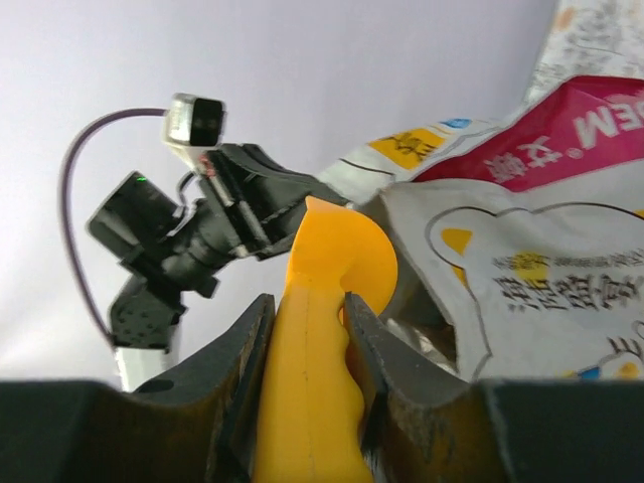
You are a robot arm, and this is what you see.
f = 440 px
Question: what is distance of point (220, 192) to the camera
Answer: 35.3 cm

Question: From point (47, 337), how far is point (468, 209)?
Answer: 86.0 cm

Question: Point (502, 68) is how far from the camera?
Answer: 70.6 cm

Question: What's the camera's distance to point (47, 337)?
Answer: 81.8 cm

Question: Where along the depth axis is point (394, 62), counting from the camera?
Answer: 68.9 cm

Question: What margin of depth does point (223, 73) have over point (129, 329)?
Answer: 25.1 cm

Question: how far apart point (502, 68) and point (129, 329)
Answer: 66.6 cm

